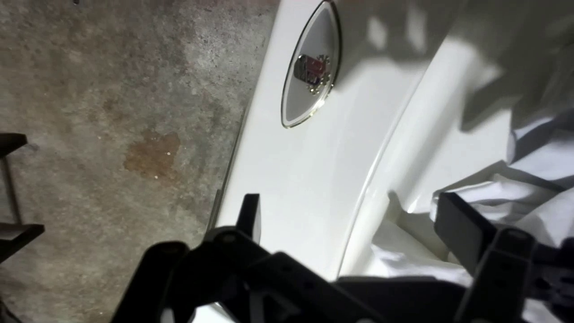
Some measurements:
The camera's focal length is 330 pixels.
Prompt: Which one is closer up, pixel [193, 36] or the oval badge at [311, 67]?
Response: the oval badge at [311, 67]

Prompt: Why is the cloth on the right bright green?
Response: The cloth on the right is white, not bright green.

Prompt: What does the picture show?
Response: A black gripper is held over a white surface with an oval emblem, with white cloth on the right and a stained concrete-like floor on the left.

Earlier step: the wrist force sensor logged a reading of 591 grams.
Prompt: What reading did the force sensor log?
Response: 591 grams

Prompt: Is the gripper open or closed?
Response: It is open.

